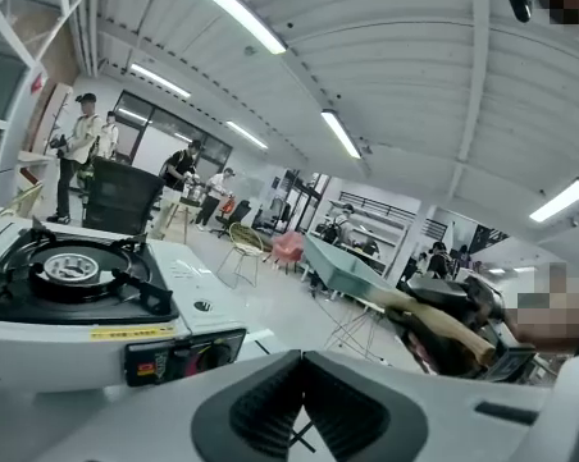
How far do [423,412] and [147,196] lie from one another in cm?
166.2

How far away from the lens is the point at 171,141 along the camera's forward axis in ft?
13.354

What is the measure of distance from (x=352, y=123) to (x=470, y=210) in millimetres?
2701

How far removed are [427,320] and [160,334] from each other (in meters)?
0.261

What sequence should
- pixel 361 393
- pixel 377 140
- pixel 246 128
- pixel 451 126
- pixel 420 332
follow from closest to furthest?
pixel 361 393
pixel 420 332
pixel 451 126
pixel 377 140
pixel 246 128

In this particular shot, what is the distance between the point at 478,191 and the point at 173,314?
408.3 cm

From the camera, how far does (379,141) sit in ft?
10.088

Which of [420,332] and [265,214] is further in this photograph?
[265,214]

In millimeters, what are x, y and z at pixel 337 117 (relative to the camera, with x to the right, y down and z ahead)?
(625, -1569, 2463)

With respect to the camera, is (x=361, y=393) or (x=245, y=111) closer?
(x=361, y=393)

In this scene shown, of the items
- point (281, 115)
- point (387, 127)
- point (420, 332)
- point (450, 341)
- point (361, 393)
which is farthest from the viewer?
point (281, 115)

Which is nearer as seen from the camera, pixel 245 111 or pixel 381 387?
pixel 381 387

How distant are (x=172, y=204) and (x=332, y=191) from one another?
3.520 meters

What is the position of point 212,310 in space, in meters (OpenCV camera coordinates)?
(-0.093, 0.091, 0.208)

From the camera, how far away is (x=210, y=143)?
4551 mm

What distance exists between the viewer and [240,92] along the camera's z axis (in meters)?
3.272

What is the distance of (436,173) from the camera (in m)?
2.874

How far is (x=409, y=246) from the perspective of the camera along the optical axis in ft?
11.169

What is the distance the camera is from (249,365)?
0.258ft

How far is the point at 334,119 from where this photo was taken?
249.3 centimetres

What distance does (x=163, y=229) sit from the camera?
8.832 ft

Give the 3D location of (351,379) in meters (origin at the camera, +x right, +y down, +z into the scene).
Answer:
(0.026, 0.061, 0.064)

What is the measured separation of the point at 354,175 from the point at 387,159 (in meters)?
1.031
